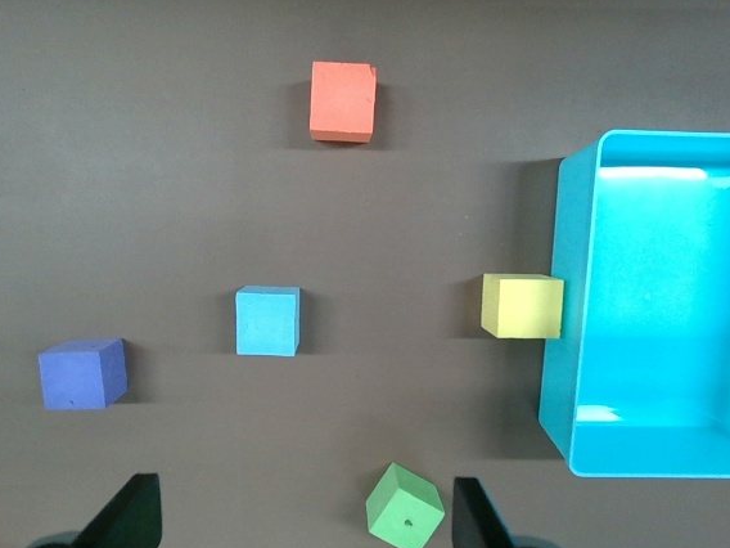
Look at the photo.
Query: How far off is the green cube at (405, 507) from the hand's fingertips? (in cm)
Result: roughly 40.4 centimetres
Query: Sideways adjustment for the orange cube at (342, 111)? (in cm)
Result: My estimate is 1.3 centimetres right.
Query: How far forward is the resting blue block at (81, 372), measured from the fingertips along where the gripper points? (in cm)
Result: About 33.4 centimetres.
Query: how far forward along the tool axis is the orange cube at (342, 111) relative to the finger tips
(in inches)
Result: 12.8 inches from the fingertips.
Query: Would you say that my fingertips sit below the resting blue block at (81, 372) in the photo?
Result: Yes.
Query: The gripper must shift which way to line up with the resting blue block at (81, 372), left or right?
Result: Left, as far as I can tell.
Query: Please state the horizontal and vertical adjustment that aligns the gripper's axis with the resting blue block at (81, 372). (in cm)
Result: Go 25.1 centimetres left and 4.5 centimetres down.
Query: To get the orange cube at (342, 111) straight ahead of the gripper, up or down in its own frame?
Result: Shift up.
